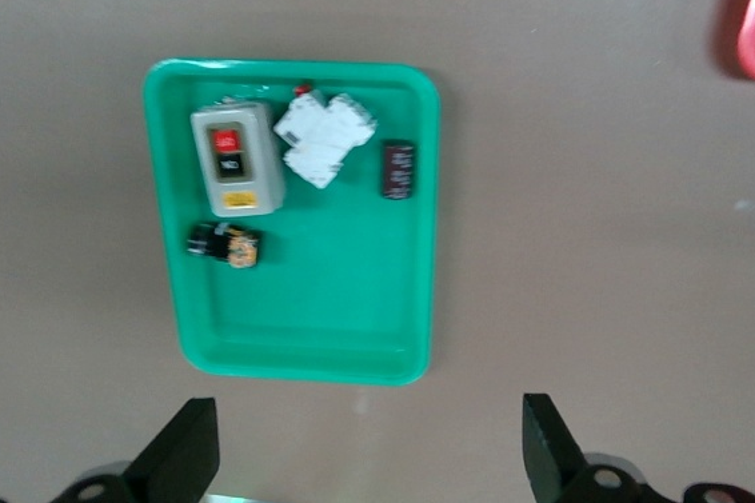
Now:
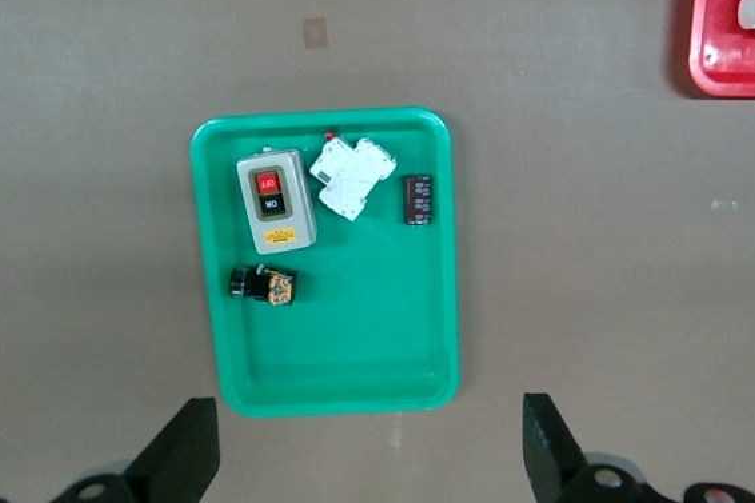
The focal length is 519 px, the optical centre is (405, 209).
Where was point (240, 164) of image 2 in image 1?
[195, 117]
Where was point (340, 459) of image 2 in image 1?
[303, 418]
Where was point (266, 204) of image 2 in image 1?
[223, 164]
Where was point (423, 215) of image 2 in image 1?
[402, 189]
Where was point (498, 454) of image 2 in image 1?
[464, 431]
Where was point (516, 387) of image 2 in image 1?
[495, 368]
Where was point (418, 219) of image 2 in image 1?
[395, 193]
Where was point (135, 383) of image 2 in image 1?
[96, 326]
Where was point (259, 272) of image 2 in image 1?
[219, 233]
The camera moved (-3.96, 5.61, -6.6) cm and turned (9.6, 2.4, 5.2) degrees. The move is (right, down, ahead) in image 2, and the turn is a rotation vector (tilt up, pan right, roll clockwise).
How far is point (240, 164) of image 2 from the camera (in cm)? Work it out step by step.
Same point in image 1: (195, 117)
Lens distortion: small
Without the rotation = (195, 117) rotated by (-9.6, -2.4, -5.2) degrees = (168, 224)
Shift in x = 168 - 240 = -72 px
Pixels from centre = 168 - 405 = -237 px
Depth = (focal length * move right - pixels from centre * move ahead) / shift = (519 * (-3.96) - (-237) * (-6.6)) / (-72) = (-2055.24 - 1564.2) / (-72) = -3619.44 / (-72) = 50.3 cm
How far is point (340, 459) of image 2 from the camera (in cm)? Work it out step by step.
Same point in image 1: (303, 418)
Lens distortion: small
Without the rotation = (303, 418) rotated by (-9.6, -2.4, -5.2) degrees = (295, 541)
Shift in y = 541 - 459 = 82 px
Pixels from centre = 541 - 209 = 332 px
Depth = (focal length * move down - pixels from centre * move ahead) / shift = (519 * 5.61 - 332 * (-6.6)) / 82 = (2911.59 - (-2191.2)) / 82 = 5102.79 / 82 = 62.2 cm
